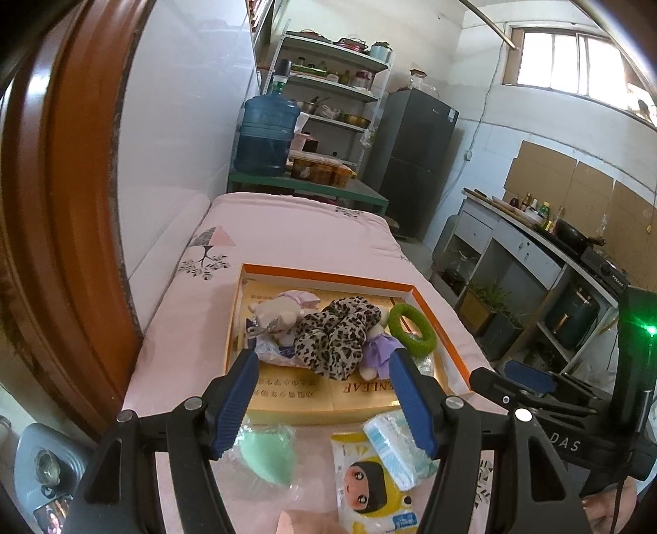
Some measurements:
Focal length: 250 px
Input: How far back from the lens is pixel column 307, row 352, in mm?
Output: Roughly 246 mm from the viewpoint.
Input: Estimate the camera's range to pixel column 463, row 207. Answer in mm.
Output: Somewhere near 1432 mm.
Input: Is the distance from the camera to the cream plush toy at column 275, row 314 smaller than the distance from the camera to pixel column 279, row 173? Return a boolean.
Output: true
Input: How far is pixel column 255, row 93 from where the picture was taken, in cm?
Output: It's about 121.4 cm away.
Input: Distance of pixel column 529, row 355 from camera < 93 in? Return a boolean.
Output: true
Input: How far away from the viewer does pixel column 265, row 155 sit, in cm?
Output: It's roughly 105.2 cm from the lens.
